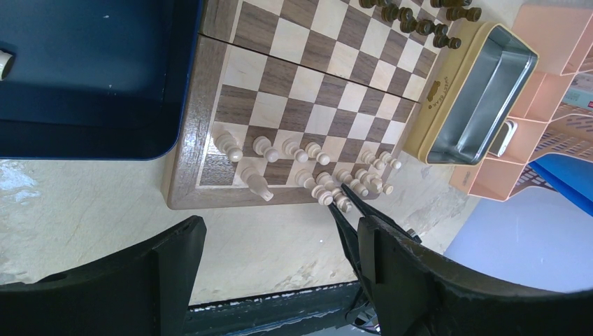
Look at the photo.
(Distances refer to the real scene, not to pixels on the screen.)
What distance separates the point at (348, 268) from the point at (305, 191)? approx. 270 mm
How far from the point at (138, 80) is the point at (24, 15)? approx. 64 mm
Let me know the depth of the point at (506, 285). approx. 69 mm
Which is closer to the camera if you compare the point at (436, 155) and the point at (24, 15)? the point at (24, 15)
Which is the closer of the two, the point at (56, 148) or the point at (348, 268)? the point at (56, 148)
